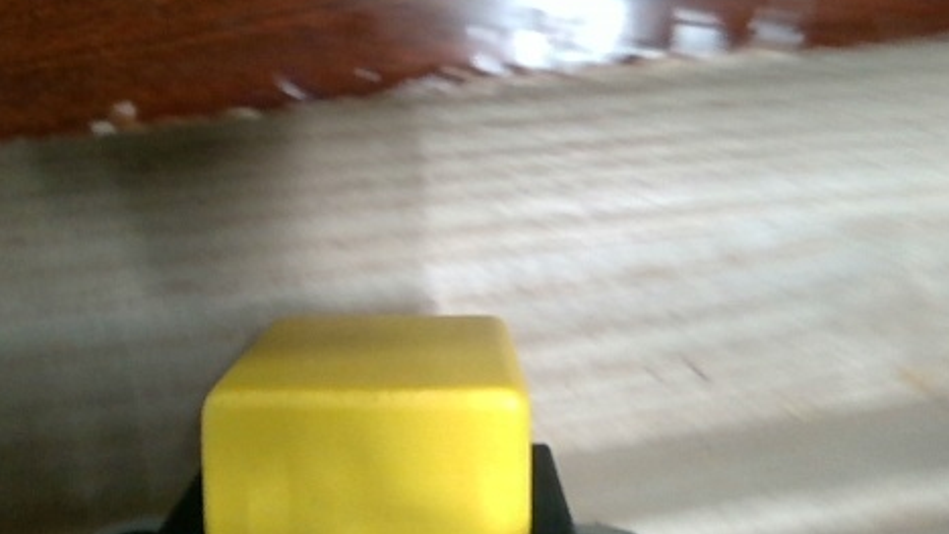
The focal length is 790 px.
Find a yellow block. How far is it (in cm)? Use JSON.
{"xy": [364, 449], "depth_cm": 11.6}
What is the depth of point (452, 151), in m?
0.198
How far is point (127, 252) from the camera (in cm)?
19.0
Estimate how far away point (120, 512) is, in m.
0.197
